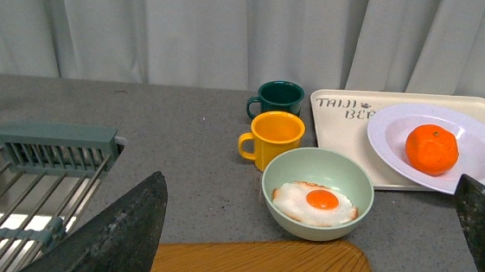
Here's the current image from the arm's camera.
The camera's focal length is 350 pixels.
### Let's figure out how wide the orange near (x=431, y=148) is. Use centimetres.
7.6 centimeters

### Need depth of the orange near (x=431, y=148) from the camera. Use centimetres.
49.2 centimeters

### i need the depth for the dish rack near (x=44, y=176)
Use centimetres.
57.9 centimeters

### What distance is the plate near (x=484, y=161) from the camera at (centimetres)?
55.0 centimeters

